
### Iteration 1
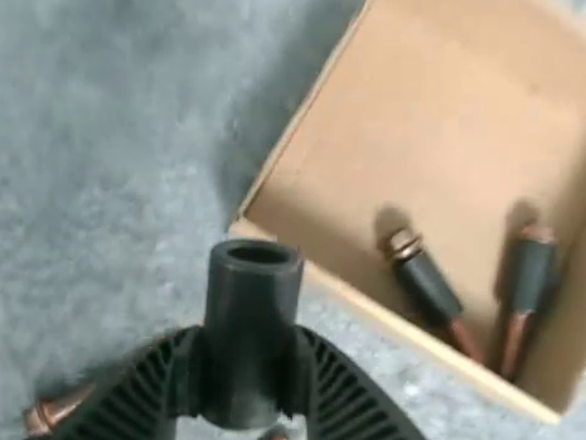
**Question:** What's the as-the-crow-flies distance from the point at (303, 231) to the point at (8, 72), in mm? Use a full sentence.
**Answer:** The estimated distance from the point at (8, 72) to the point at (303, 231) is 157 mm.


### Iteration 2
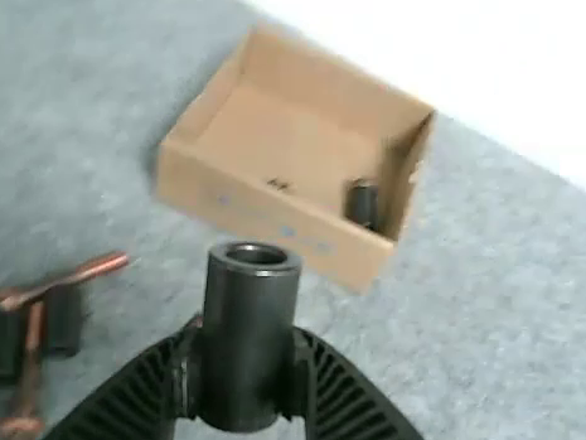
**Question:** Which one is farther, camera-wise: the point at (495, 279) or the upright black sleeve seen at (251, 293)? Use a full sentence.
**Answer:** For the point at (495, 279) versus the upright black sleeve seen at (251, 293), the deeper object is the point at (495, 279).

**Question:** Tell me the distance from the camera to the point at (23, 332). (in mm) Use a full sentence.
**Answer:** The depth of the point at (23, 332) is 279 mm.

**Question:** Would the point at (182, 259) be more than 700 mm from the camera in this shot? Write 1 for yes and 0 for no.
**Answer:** 0

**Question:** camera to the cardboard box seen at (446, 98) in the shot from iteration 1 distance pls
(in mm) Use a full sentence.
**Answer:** The estimated depth of the cardboard box seen at (446, 98) in the shot from iteration 1 from the camera is 288 mm.

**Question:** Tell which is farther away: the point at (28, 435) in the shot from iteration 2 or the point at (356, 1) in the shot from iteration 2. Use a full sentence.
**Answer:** Comparing the point at (28, 435) in the shot from iteration 2 with the point at (356, 1) in the shot from iteration 2, the object at greater depth is the point at (356, 1) in the shot from iteration 2.

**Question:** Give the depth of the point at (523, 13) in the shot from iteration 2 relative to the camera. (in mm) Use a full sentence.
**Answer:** The distance from the camera to the point at (523, 13) in the shot from iteration 2 is 443 mm.

